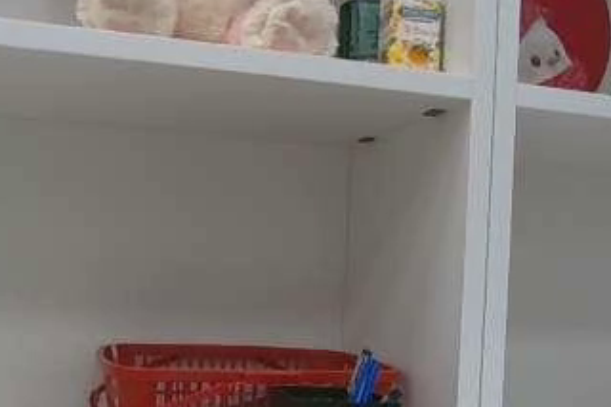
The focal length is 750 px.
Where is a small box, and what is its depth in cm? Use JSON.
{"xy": [411, 14], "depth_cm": 59.1}
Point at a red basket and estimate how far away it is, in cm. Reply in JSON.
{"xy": [182, 406], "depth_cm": 55.7}
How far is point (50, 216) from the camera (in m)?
0.709
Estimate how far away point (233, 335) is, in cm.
75.3
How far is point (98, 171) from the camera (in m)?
0.719
